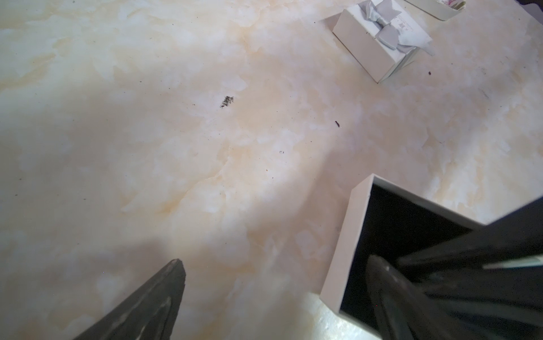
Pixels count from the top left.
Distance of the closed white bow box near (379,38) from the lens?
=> 0.18 m.
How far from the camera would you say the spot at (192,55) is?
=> 0.16 m.
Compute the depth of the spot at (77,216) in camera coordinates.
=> 0.11 m.
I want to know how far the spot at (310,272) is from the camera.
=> 0.13 m.
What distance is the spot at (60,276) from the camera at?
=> 0.10 m.
